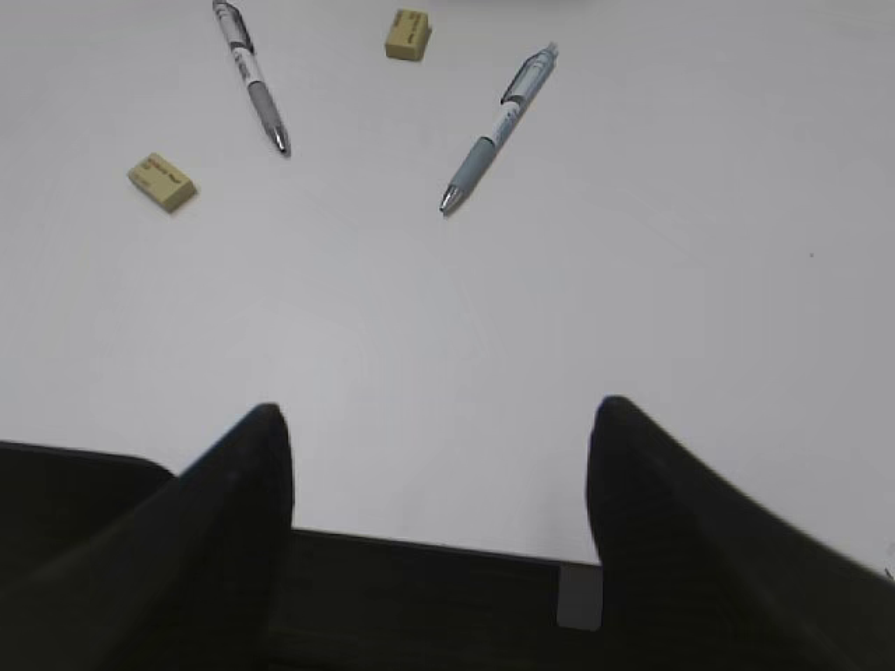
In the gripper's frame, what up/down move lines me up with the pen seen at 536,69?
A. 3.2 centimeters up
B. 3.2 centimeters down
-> A
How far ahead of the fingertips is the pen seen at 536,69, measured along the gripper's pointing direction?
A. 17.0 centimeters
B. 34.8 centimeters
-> B
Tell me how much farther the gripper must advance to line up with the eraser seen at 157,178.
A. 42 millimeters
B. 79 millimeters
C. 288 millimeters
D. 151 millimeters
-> C
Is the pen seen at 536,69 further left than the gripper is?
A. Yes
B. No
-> B
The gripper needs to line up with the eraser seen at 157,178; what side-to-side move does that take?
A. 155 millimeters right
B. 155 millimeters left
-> B
